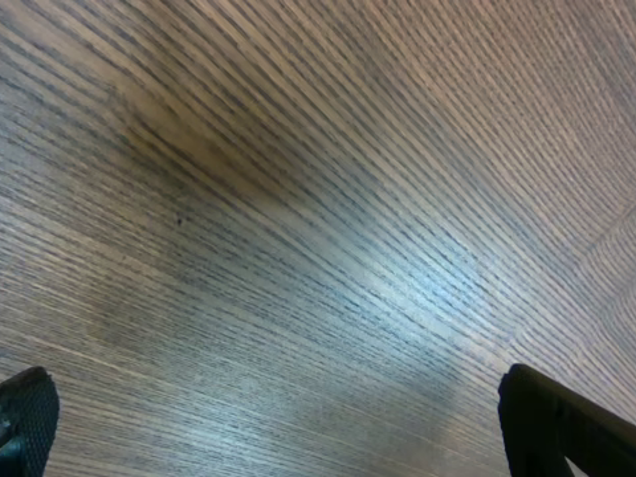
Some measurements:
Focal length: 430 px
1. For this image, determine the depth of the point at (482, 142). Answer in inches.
Somewhere near 5.2 inches.
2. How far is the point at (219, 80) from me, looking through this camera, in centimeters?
About 9.8 centimeters from the camera.
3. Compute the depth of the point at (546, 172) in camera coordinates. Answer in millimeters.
Close to 147 millimeters.
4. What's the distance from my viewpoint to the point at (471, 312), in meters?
Depth: 0.161 meters.
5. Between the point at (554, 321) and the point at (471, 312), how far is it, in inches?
Estimated: 1.8 inches.
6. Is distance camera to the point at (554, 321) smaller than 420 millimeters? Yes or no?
yes
